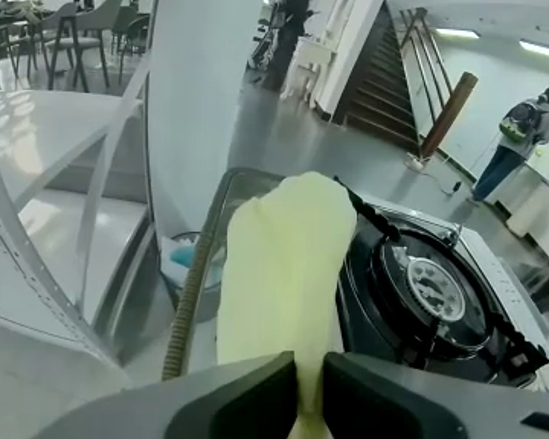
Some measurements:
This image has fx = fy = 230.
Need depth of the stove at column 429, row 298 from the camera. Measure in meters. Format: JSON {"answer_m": 0.165}
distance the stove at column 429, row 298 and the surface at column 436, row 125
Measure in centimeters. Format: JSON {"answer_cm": 321.3}
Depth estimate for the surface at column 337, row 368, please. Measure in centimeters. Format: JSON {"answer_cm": 7.9}
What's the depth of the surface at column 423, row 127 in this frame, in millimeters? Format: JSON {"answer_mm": 2727}
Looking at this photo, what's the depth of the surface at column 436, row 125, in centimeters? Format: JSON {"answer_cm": 241.6}
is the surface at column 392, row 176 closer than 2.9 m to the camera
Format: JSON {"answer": true}
